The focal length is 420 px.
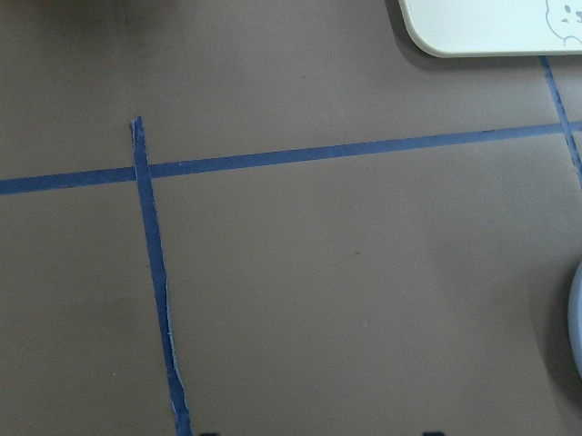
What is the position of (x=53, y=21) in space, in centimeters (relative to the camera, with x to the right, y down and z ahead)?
(-16.7, -14.0, 29.5)

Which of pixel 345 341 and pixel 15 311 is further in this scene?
pixel 345 341

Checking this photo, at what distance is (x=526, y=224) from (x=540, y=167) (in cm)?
6.1

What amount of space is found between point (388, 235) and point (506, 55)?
0.729 ft

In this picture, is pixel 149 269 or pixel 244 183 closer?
pixel 149 269

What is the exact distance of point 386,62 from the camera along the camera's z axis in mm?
370

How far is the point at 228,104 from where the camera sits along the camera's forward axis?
32.0cm

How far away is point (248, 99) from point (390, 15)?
163mm

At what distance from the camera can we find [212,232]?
29.7 centimetres

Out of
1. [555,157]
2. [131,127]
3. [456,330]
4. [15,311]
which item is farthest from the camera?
[555,157]

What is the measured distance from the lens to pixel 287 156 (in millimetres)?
325

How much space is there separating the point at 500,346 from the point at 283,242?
0.20 meters

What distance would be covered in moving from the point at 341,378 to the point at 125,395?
14.4 centimetres

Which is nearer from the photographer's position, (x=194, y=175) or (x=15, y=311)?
(x=15, y=311)

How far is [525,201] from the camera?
0.38 meters

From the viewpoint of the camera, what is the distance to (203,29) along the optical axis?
32.6cm

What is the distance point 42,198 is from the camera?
0.27m

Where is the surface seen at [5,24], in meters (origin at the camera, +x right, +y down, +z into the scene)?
(-0.196, -0.134, 0.286)

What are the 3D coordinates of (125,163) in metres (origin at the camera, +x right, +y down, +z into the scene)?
(-0.113, -0.039, 0.290)

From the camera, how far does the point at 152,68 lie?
309 mm

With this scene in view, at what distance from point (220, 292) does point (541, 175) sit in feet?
1.04

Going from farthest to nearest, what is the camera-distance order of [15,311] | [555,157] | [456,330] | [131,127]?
1. [555,157]
2. [456,330]
3. [131,127]
4. [15,311]

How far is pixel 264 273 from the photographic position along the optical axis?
0.988 ft
